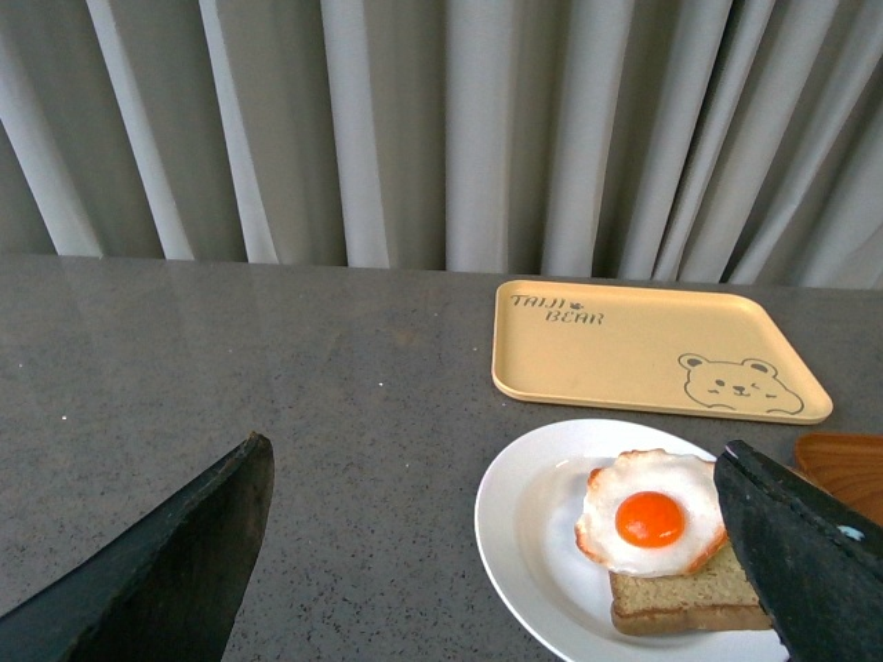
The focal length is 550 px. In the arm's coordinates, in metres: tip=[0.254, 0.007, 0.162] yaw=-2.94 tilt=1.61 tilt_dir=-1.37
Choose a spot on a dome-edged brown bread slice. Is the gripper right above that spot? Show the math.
Dome-edged brown bread slice: pixel (676, 600)
Spot straight below the gripper: below the image
Gap right in the image ≈ 0.131 m
Gap up in the image ≈ 0.123 m
Image right, in the arm's axes = (cos(yaw), sin(yaw)) = (cos(-2.94), sin(-2.94)) = (-0.980, -0.200)
Image up, in the arm's axes = (-sin(yaw), cos(yaw)) = (0.200, -0.980)
Move = gap right × image right + gap up × image up = 0.131 × (-0.980, -0.200) + 0.123 × (0.200, -0.980) = (-0.104, -0.147) m
New position = tip + move = (0.254, 0.007) + (-0.104, -0.147) = (0.150, -0.140) m
Length of the move = √((-0.104)² + (-0.147)²) = 0.180 m
Lined up (within 0.02 m)? 0.180 ≥ 0.02, so no
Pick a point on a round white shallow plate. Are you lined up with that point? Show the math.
Round white shallow plate: pixel (531, 553)
Spot straight below the gripper: below the image
Gap right in the image ≈ 0.058 m
Gap up in the image ≈ 0.168 m
Image right, in the arm's axes = (cos(yaw), sin(yaw)) = (cos(-2.94), sin(-2.94)) = (-0.980, -0.200)
Image up, in the arm's axes = (-sin(yaw), cos(yaw)) = (0.200, -0.980)
Move = gap right × image right + gap up × image up = 0.058 × (-0.980, -0.200) + 0.168 × (0.200, -0.980) = (-0.023, -0.176) m
New position = tip + move = (0.254, 0.007) + (-0.023, -0.176) = (0.231, -0.169) m
Length of the move = √((-0.023)² + (-0.176)²) = 0.177 m
Lined up (within 0.02 m)? 0.177 ≥ 0.02, so no
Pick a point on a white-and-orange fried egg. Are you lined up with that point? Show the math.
White-and-orange fried egg: pixel (649, 517)
Spot straight below the gripper: below the image
Gap right in the image ≈ 0.124 m
Gap up in the image ≈ 0.163 m
Image right, in the arm's axes = (cos(yaw), sin(yaw)) = (cos(-2.94), sin(-2.94)) = (-0.980, -0.200)
Image up, in the arm's axes = (-sin(yaw), cos(yaw)) = (0.200, -0.980)
Move = gap right × image right + gap up × image up = 0.124 × (-0.980, -0.200) + 0.163 × (0.200, -0.980) = (-0.089, -0.185) m
New position = tip + move = (0.254, 0.007) + (-0.089, -0.185) = (0.165, -0.178) m
Length of the move = √((-0.089)² + (-0.185)²) = 0.205 m
Lined up (within 0.02 m)? 0.205 ≥ 0.02, so no
